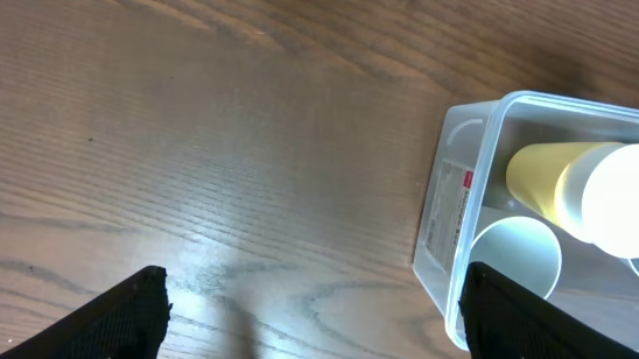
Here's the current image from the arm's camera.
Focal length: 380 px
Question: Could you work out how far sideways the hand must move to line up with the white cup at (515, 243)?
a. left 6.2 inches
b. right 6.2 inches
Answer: b. right 6.2 inches

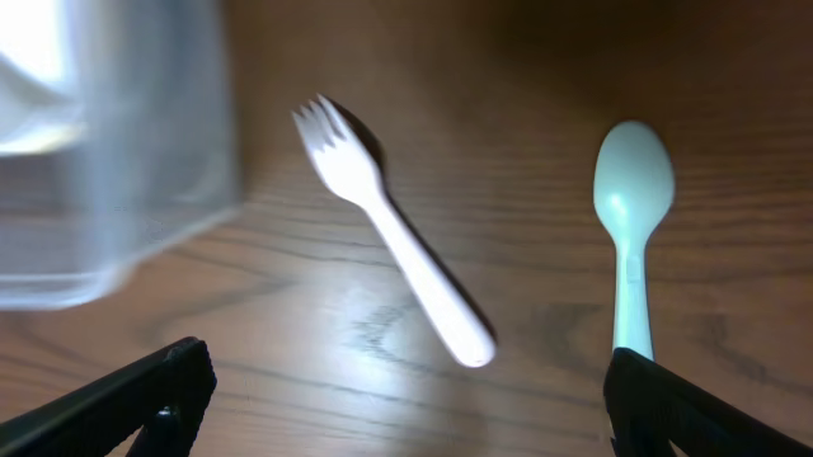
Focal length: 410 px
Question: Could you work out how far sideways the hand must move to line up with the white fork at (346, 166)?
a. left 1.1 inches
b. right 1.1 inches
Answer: a. left 1.1 inches

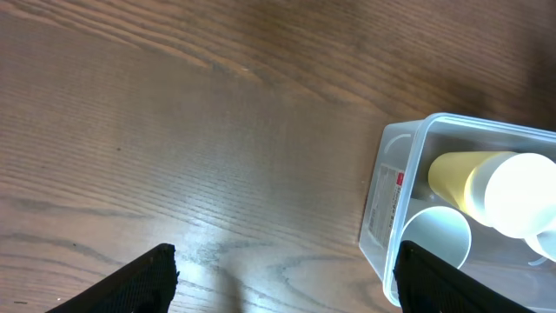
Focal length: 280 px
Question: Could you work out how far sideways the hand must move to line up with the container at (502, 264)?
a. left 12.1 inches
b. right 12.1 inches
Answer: b. right 12.1 inches

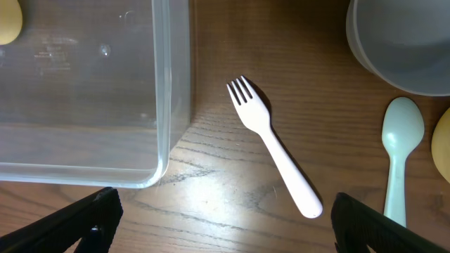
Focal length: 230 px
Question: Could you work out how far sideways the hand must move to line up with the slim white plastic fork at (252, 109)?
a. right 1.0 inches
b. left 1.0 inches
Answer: a. right 1.0 inches

